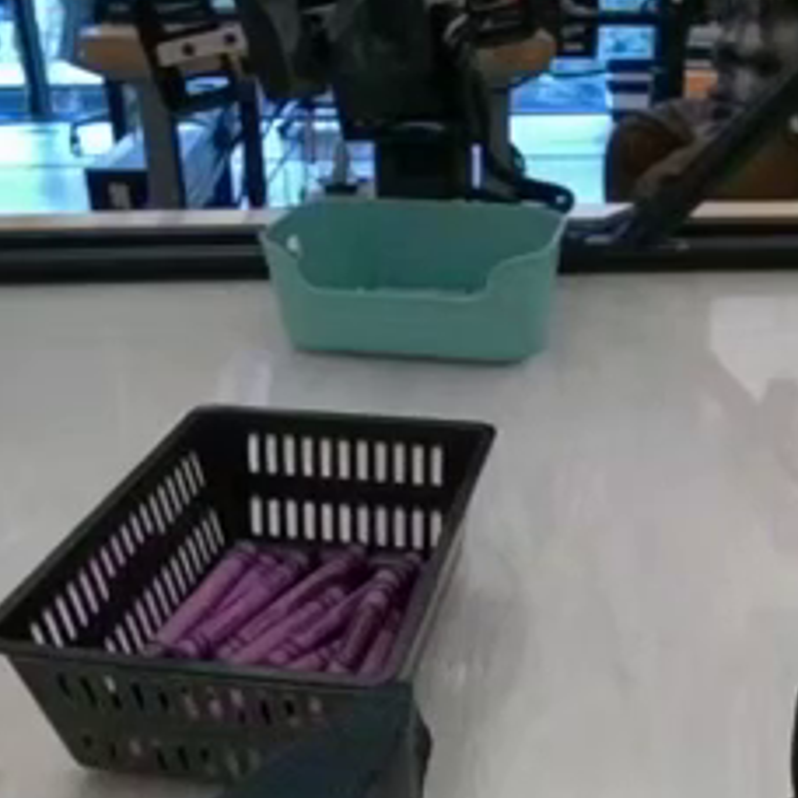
[request] Pulling the black basket seen at 278,477 toward the side edge of the photo it's closest to: right or left?
[A] right
[B] left
[reply] B
[request] Would the black basket seen at 278,477 get closer to the centre if the camera's view shifted left?
[A] no
[B] yes
[reply] B
